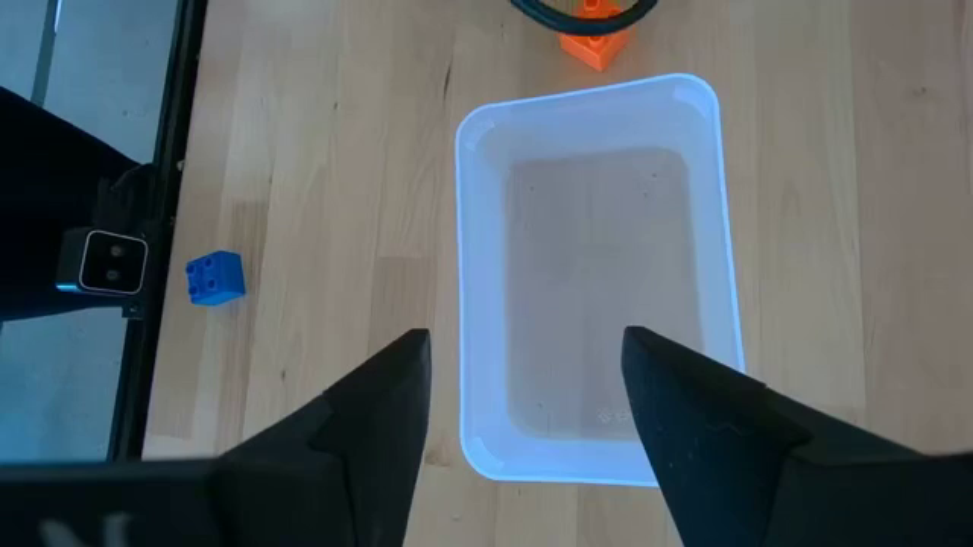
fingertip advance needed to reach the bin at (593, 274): 0.18 meters.
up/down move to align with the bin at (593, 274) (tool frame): 0.05 meters down.
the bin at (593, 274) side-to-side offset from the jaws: 0.05 meters to the right.
